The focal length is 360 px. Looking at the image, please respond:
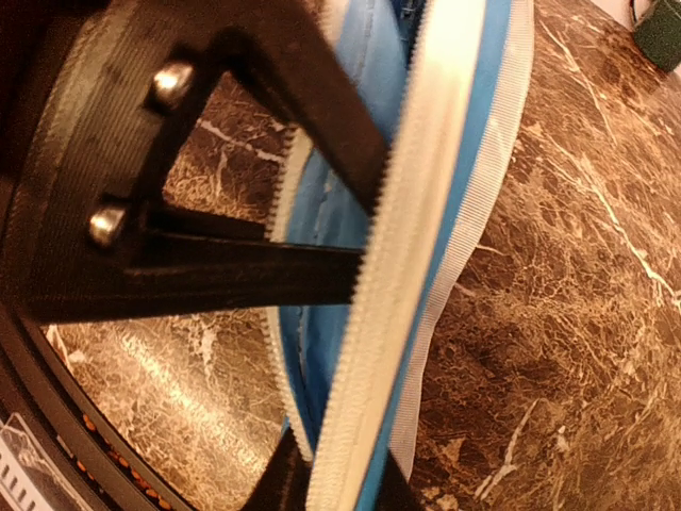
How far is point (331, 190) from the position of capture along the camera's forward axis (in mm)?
71

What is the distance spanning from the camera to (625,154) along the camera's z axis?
25.2 cm

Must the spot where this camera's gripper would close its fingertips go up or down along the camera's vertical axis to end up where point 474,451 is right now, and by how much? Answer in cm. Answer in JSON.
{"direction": "down", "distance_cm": 6.3}

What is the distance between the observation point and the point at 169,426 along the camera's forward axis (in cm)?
18.2

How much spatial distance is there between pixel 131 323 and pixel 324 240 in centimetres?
18.0

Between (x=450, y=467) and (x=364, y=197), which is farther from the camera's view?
(x=450, y=467)

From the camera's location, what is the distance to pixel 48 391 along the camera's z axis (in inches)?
7.12

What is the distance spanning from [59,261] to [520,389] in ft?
0.761

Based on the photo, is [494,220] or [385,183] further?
[494,220]

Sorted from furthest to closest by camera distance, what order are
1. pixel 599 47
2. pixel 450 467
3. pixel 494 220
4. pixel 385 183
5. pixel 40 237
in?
pixel 599 47 > pixel 494 220 > pixel 450 467 > pixel 385 183 > pixel 40 237

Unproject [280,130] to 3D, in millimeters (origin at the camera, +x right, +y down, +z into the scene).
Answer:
(-35, -87, 240)

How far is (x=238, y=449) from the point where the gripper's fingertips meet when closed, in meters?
0.115

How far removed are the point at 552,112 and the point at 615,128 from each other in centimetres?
8.1

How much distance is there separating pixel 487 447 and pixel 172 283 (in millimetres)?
207

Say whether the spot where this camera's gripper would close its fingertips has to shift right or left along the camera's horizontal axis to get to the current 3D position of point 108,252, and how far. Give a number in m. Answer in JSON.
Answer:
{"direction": "left", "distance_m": 0.031}

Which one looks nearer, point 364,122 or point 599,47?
point 364,122

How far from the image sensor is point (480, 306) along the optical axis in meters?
0.208

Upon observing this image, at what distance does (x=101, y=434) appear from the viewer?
7.14 inches

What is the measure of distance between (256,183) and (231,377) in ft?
0.394

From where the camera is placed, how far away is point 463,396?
0.192 meters

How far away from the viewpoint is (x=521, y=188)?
0.234 m

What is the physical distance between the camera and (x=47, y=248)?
0.123 feet

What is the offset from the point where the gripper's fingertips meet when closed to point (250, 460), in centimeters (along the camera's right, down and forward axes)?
(-4.5, 6.2, 8.5)

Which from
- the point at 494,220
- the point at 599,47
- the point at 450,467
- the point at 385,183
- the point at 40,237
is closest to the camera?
the point at 40,237

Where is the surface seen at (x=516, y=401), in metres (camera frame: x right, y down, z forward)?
(0.114, 0.089, 0.191)

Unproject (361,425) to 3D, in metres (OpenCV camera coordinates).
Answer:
(0.006, 0.030, 0.061)

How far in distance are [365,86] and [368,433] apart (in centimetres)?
6.5
